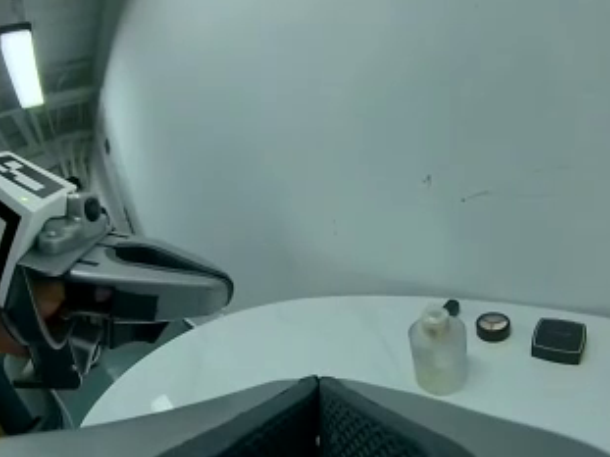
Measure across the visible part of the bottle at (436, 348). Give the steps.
Actual span ≈ 6.3 cm
Endpoints: (410, 352), (465, 344)
Span in pixels = √((465 - 410)² + (352 - 344)²) = 56 px
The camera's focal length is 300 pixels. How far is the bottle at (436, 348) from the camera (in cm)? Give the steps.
Depth = focal length × actual span / span in pixels = 300 × 6.3 / 56 = 33.8 cm
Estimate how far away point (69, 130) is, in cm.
282.3
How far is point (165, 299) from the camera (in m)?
0.171
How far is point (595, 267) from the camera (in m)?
0.326
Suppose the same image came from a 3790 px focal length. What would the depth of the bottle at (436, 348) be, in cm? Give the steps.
Depth = focal length × actual span / span in pixels = 3790 × 6.3 / 56 = 426.4 cm
